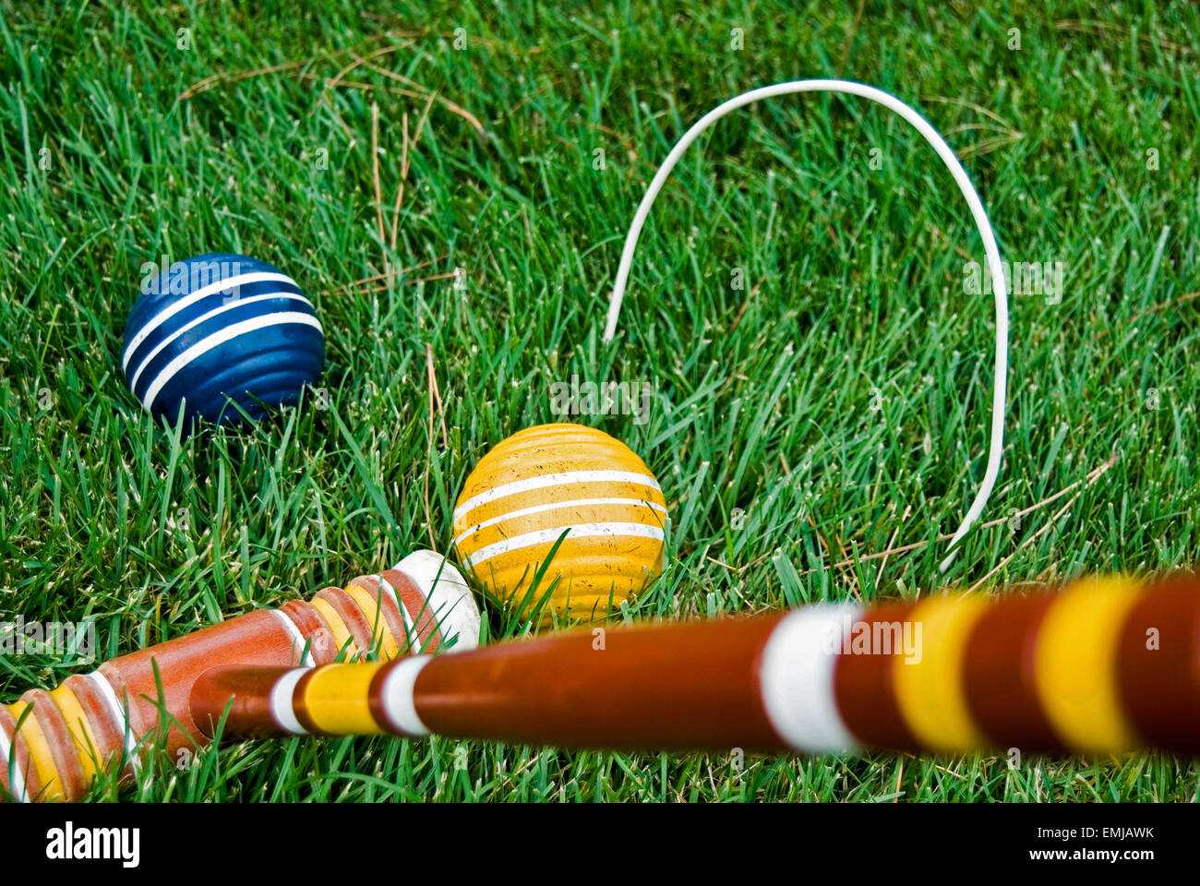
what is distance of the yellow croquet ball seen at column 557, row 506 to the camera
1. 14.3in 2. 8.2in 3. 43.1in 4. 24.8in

4.

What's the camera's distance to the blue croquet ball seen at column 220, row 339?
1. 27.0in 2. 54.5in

1.

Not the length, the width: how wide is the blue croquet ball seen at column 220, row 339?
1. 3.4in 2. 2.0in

1.

